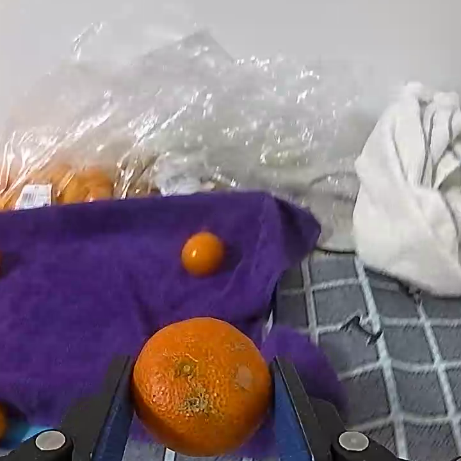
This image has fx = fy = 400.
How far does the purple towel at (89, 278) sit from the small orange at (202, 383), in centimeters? 25.0cm
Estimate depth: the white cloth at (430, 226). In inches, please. 9.2in
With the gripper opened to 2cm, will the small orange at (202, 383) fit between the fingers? no
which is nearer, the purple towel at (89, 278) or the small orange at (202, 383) the small orange
